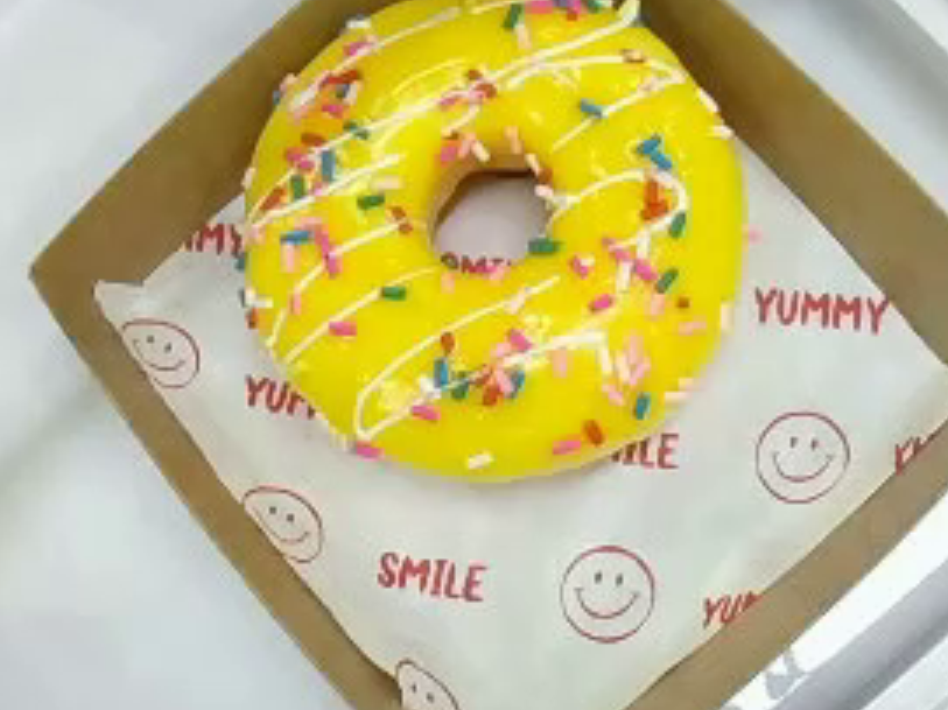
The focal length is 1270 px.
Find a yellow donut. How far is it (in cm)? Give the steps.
Position in the image: (519, 372)
Endpoints: (246, 229), (743, 229)
Span in pixels = 743 − 246 = 497 px
Real span ≈ 8.8 cm
Depth = focal length × real span / span in pixels = 1270 × 8.8 / 497 = 22.5 cm
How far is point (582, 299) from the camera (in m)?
0.21
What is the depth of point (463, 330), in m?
0.21
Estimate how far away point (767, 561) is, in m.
0.23
